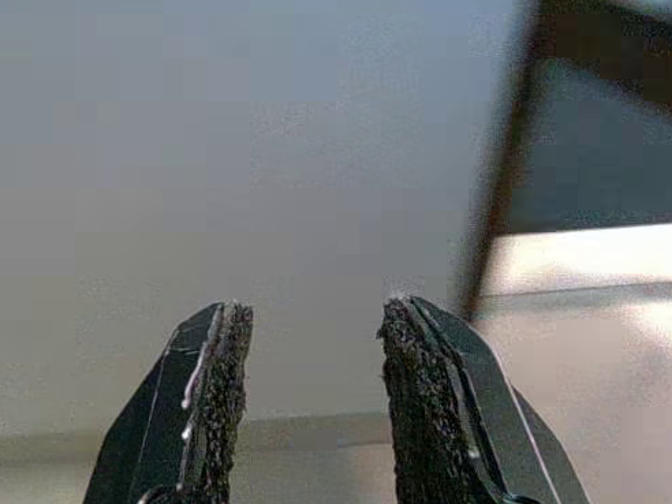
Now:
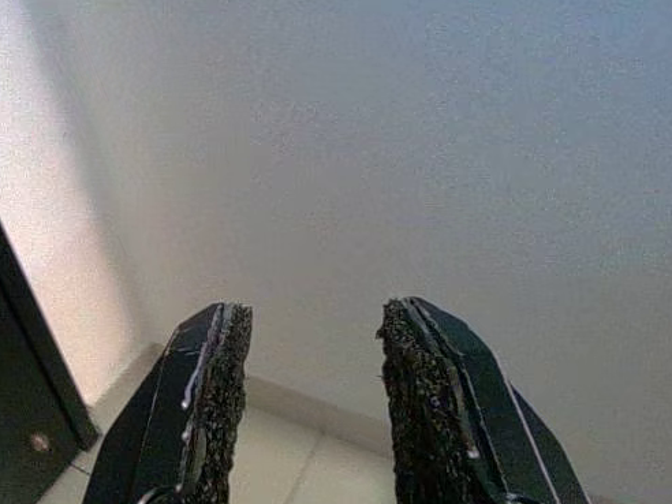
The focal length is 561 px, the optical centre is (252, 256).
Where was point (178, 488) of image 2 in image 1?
on the gripper
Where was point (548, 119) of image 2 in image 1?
[323, 63]
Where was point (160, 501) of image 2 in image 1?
on the gripper
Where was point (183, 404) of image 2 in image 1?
on the gripper
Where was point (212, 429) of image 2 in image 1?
on the gripper
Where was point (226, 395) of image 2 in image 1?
on the gripper
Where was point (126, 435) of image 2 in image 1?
on the gripper
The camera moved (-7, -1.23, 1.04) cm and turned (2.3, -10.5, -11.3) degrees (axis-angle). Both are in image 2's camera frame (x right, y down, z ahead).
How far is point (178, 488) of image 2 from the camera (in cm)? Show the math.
In image 1: it moves with the camera, so can't triangulate
Depth by eye: about 6.8 cm
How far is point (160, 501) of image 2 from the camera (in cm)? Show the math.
In image 1: it moves with the camera, so can't triangulate
Depth by eye: about 6.7 cm
